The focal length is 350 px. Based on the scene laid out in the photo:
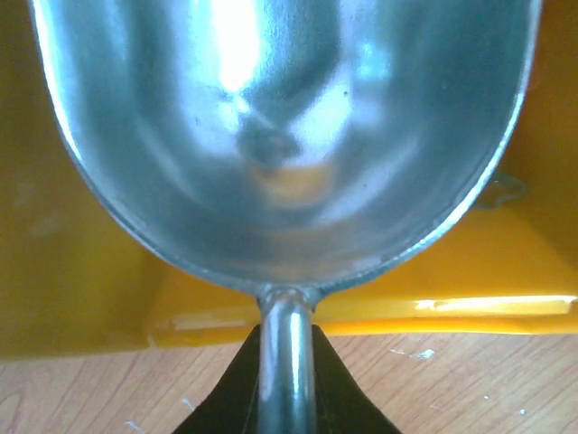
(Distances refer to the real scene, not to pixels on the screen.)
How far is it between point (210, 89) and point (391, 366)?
0.121 m

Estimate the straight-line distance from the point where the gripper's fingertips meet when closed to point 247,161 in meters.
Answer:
0.056

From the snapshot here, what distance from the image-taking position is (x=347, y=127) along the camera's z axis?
10.9cm

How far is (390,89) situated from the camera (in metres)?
0.104

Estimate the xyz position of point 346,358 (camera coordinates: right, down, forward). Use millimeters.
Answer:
(24, 55, 139)

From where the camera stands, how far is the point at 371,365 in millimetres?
139

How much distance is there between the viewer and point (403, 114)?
10.3 centimetres

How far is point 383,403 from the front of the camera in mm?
146

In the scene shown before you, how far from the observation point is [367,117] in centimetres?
10.7

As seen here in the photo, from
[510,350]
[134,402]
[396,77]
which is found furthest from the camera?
[134,402]

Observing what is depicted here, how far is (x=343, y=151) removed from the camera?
109 millimetres

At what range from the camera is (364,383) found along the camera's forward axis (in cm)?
14.2

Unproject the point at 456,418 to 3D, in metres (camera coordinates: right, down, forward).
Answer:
(0.071, 0.083, 0.146)

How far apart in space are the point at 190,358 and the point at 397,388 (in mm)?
85

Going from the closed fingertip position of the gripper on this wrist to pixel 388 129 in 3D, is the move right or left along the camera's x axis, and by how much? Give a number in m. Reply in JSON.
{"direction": "right", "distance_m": 0.030}

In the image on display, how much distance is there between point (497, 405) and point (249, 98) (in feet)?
0.500

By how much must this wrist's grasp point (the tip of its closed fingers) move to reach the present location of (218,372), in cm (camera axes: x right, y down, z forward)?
(-2.9, 2.9, 5.1)

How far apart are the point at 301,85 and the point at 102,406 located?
162mm

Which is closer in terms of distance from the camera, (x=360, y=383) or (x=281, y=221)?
(x=281, y=221)

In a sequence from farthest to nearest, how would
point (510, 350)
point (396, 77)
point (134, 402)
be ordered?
1. point (134, 402)
2. point (510, 350)
3. point (396, 77)

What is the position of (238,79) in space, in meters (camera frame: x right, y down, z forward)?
(-0.014, -0.043, 0.108)

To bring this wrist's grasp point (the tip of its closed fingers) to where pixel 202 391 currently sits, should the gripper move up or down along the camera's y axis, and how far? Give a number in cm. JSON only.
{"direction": "down", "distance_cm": 3.9}

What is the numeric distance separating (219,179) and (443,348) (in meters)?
0.104

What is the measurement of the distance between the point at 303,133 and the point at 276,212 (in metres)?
0.027

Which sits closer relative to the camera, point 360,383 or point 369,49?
point 369,49

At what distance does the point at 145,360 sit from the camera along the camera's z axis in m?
0.147

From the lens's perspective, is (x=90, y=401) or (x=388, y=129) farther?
(x=90, y=401)
